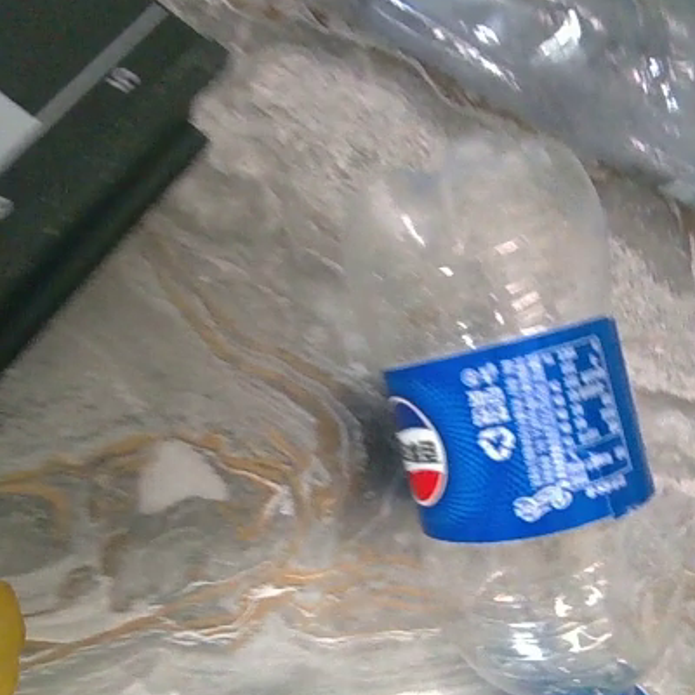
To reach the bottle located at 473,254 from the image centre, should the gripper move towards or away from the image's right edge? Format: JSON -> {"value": "towards"}
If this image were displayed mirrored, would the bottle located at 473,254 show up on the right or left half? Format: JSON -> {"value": "left"}
